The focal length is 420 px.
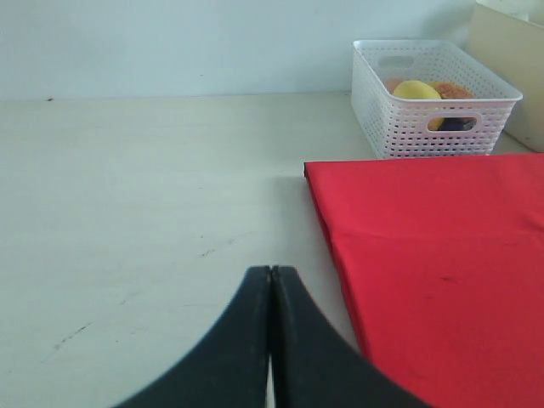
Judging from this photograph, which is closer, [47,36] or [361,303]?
[361,303]

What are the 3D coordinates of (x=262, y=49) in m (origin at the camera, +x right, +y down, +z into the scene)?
(-0.012, -0.204, 0.631)

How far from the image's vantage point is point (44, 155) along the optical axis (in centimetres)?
51.0

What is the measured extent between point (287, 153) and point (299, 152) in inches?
0.60

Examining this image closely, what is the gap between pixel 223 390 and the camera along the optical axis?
0.06 meters

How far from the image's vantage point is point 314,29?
2.040 feet

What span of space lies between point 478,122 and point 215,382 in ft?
1.55

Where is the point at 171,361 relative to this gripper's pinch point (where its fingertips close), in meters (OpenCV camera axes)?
(-0.070, 0.089, 0.170)

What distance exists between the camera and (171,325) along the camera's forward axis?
1.026 ft

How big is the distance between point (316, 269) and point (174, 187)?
0.615 ft

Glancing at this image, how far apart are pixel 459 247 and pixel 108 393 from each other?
0.983 ft

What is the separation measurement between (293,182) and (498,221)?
205mm

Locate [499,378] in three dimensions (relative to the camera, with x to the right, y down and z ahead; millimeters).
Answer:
(150, 127, 276)

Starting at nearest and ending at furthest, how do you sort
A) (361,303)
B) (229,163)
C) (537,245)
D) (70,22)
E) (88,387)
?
(88,387) → (361,303) → (537,245) → (229,163) → (70,22)

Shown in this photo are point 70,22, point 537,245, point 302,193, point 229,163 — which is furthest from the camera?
point 70,22

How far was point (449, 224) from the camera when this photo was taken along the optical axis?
1.294ft

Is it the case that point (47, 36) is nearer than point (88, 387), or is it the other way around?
point (88, 387)

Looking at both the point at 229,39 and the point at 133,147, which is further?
the point at 229,39

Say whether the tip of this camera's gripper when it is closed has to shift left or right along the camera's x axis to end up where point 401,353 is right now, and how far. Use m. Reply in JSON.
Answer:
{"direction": "right", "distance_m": 0.087}

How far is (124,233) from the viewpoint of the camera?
1.301ft

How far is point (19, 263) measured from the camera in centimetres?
36.4

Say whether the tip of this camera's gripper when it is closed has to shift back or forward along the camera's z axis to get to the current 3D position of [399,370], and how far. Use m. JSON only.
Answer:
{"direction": "forward", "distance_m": 0.156}

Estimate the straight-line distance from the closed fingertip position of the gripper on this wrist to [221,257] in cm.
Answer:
25.7

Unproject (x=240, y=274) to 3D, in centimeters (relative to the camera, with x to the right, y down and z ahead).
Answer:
(-2.5, 7.6, 35.5)

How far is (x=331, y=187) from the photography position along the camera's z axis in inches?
16.65

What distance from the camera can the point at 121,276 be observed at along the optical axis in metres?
0.35

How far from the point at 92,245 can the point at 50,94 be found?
0.36 metres
